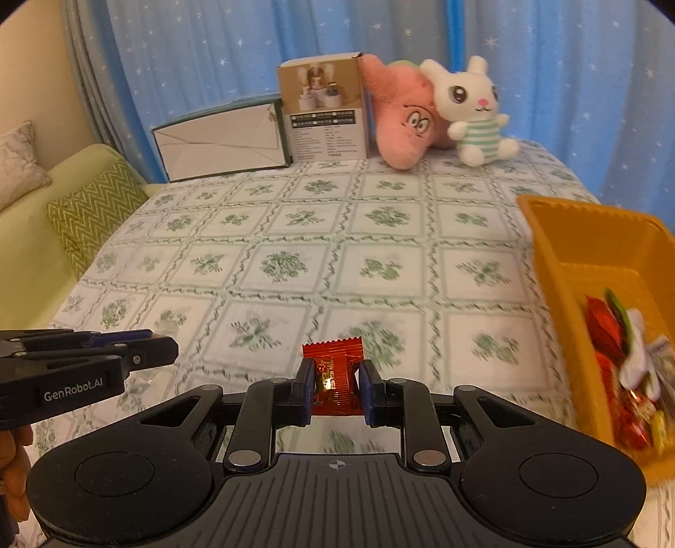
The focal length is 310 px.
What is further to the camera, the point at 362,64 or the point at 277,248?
the point at 362,64

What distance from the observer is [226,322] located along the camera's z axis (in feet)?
0.91

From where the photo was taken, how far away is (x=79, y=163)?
889 millimetres

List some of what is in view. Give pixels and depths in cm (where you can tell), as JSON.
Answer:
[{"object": "green zigzag pillow", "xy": [93, 215], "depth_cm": 88.1}, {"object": "yellow bin", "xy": [591, 249], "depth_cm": 25.3}, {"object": "pale sofa", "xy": [30, 252]}, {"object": "red candy", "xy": [335, 379], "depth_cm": 13.3}]

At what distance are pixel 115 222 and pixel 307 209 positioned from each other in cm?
97.1

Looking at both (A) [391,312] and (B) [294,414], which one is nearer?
(B) [294,414]

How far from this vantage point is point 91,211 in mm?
875

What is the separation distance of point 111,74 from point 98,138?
1.263 ft

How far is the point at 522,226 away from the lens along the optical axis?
315 millimetres

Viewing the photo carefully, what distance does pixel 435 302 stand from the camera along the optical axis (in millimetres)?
260

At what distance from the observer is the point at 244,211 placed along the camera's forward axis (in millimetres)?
412

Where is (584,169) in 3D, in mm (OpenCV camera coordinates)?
(607, -300, 552)

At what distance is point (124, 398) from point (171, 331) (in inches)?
3.23

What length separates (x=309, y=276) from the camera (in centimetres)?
30.5

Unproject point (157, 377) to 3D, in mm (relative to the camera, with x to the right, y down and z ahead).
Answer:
(-157, 75, 239)

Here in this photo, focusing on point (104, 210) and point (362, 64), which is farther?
point (104, 210)

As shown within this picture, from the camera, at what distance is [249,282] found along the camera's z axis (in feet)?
1.02

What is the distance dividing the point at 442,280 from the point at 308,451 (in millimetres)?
185
